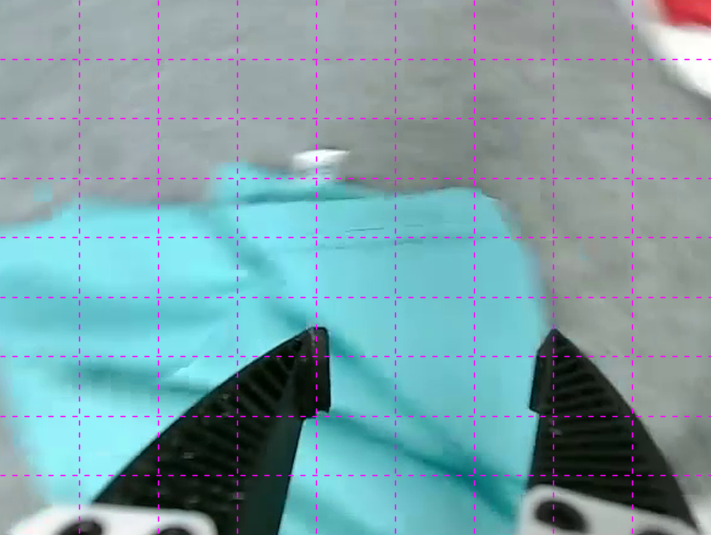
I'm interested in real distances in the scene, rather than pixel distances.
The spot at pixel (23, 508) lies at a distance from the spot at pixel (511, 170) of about 263 millimetres.
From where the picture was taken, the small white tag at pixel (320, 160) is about 261 millimetres away.
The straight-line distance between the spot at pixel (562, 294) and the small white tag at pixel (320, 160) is 132 millimetres.
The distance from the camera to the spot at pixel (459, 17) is 280 millimetres.
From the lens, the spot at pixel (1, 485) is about 231 millimetres away.
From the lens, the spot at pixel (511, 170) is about 272 millimetres away.
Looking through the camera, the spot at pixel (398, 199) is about 261 millimetres away.
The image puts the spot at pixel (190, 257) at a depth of 248 millimetres.
